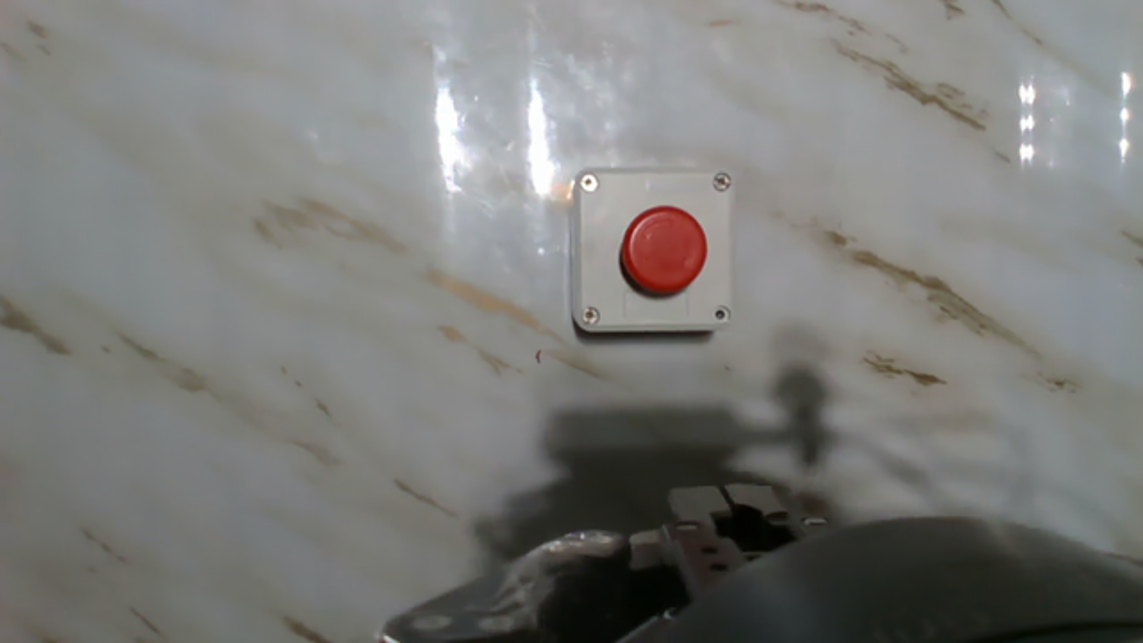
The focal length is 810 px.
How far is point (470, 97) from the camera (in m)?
0.41
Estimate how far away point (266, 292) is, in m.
0.42
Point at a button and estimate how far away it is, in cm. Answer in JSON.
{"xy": [665, 240], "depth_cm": 33.0}
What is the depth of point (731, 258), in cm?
35.3
